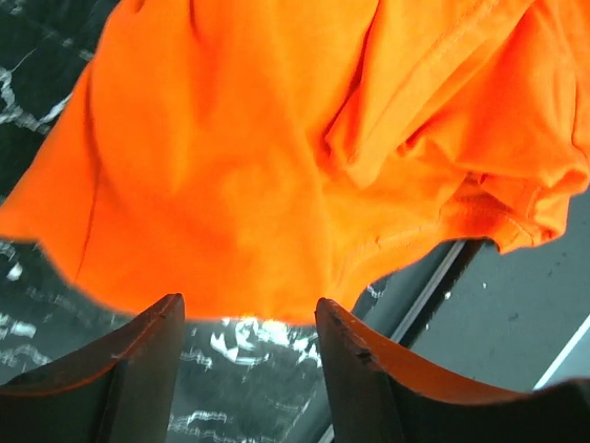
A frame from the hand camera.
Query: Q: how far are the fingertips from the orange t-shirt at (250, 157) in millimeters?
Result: Approximately 81 millimetres
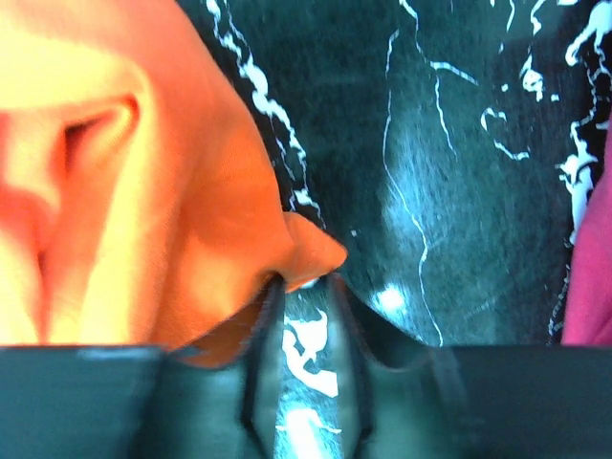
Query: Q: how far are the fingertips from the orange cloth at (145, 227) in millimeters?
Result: Approximately 64 millimetres
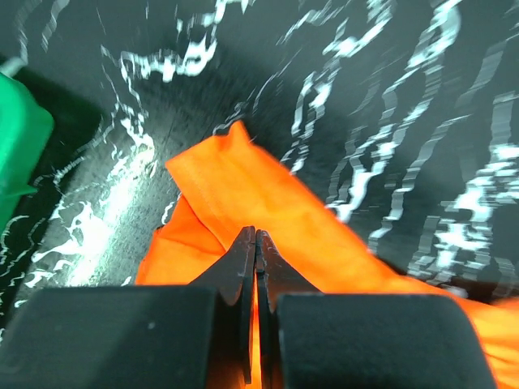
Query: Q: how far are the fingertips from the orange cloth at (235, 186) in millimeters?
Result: Approximately 77 millimetres
